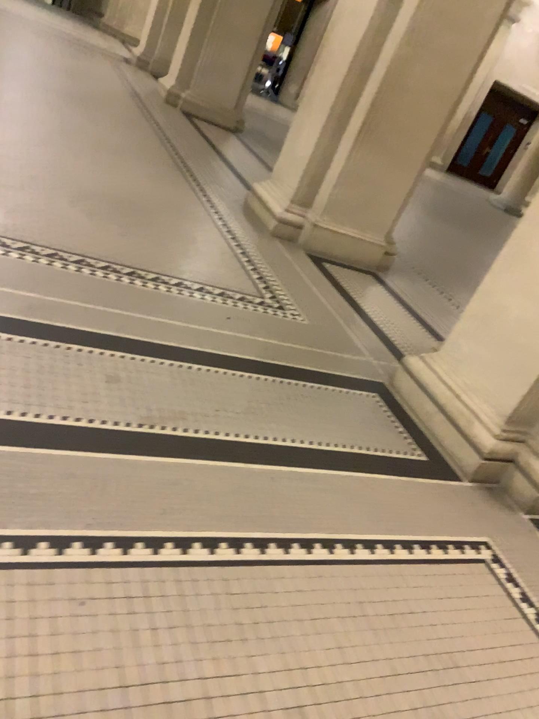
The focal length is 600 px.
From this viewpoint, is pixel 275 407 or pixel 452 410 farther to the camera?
pixel 452 410

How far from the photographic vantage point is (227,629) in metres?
1.47

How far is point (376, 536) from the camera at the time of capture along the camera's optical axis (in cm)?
199

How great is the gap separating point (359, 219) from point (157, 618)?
3.81 meters

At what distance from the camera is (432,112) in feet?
14.7

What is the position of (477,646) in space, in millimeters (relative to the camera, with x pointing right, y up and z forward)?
(613, -865, 1758)

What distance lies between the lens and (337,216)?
4.63 metres

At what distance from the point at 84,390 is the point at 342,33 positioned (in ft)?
11.2

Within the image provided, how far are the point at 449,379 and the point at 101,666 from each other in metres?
2.06

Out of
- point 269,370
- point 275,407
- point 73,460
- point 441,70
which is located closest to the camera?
point 73,460

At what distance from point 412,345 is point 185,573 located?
2.58 metres

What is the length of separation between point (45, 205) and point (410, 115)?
2651mm

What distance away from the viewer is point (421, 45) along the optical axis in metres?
4.07

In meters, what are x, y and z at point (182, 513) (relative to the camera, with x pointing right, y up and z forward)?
(-0.25, -0.47, 1.75)

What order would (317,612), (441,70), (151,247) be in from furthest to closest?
(441,70), (151,247), (317,612)

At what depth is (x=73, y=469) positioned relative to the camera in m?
1.72

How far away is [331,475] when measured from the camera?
7.31 feet

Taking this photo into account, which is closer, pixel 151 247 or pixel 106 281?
pixel 106 281

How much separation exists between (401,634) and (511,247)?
169cm

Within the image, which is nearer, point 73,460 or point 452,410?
point 73,460

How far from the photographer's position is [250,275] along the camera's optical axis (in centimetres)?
369

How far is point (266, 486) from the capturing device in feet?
6.61

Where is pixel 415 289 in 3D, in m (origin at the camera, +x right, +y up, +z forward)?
(1.23, 0.52, 4.99)
